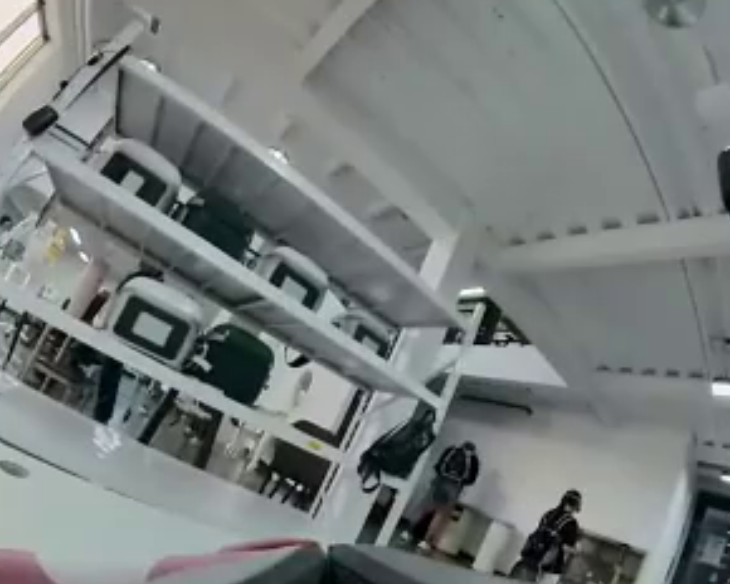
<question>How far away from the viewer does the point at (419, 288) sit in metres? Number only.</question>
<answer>1.81</answer>
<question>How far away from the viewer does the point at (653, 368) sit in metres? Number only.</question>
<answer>3.26</answer>
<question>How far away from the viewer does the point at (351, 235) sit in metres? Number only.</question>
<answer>1.65</answer>
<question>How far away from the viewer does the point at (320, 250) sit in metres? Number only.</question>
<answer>1.89</answer>
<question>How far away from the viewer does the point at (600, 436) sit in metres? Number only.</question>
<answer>4.25</answer>
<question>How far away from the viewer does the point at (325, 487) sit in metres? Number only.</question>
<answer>2.00</answer>
